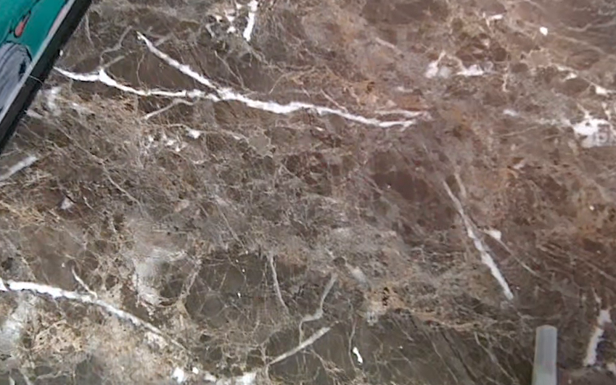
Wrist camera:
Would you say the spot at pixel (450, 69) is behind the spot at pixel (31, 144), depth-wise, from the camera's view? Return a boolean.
True

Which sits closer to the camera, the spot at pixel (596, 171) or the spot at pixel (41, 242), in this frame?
spot at pixel (41, 242)

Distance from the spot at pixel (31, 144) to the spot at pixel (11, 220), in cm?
5.8

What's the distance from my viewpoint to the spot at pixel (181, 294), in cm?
31.7

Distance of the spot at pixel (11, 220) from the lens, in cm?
31.6

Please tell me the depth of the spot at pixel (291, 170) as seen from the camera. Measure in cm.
36.2

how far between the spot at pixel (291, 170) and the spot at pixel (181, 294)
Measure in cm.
11.5

